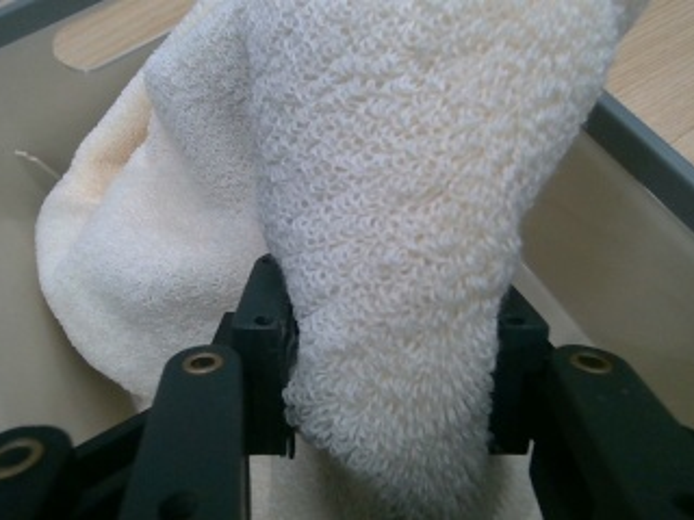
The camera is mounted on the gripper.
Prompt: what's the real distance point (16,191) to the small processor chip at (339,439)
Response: Not in view

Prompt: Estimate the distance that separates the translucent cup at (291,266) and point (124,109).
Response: Can't see any translucent cup

Prompt: what is distance of the cream terry towel at (404,196) to the camera
Response: 7.4 cm

